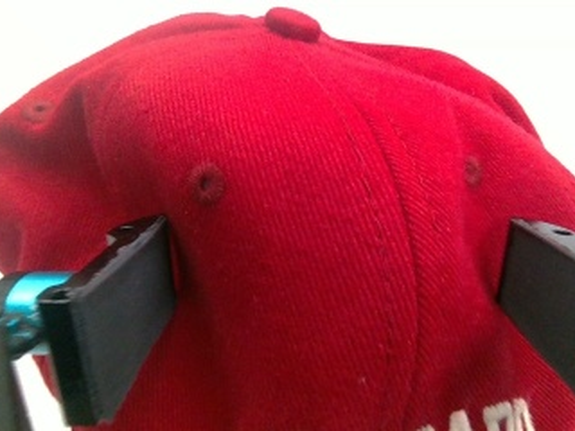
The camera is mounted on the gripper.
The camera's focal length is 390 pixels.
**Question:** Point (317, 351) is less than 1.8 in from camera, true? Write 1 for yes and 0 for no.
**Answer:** 0

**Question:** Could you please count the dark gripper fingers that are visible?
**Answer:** There are two dark gripper fingers visible.

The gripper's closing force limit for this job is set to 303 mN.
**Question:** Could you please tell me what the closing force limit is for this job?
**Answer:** 303 mN

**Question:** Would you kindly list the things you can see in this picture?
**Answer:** A red cap with some white lettering is in view, along with the dark gripper fingers and a shiny blue part at the left.

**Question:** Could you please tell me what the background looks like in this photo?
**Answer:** Plain, bright white

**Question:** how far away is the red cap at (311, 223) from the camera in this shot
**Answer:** about 3.5 in

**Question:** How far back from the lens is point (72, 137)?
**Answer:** about 4.2 in

